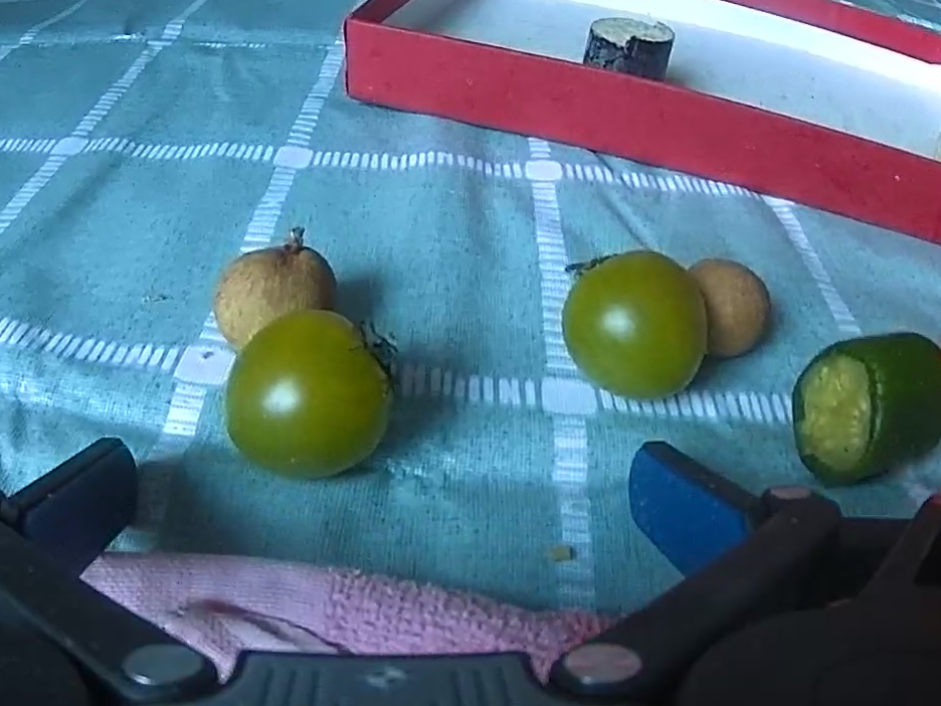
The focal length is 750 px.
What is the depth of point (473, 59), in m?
0.26
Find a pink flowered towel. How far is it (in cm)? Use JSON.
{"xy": [196, 598], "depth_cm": 12.2}
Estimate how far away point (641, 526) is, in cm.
13.2
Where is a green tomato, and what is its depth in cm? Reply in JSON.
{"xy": [308, 394], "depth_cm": 14.0}
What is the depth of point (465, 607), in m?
0.12
